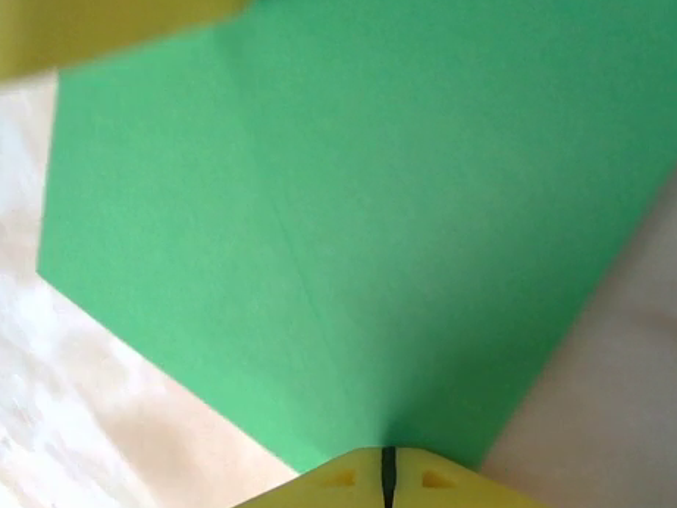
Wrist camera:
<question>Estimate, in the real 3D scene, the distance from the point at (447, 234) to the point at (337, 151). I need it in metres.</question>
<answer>0.020</answer>
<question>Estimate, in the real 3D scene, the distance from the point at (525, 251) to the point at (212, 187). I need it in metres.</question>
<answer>0.051</answer>
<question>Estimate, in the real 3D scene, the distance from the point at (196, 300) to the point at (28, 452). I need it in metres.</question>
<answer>0.083</answer>
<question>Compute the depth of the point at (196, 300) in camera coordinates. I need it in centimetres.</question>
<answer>10.6</answer>
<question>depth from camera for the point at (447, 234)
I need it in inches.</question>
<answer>3.1</answer>
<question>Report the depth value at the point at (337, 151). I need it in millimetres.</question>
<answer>83</answer>
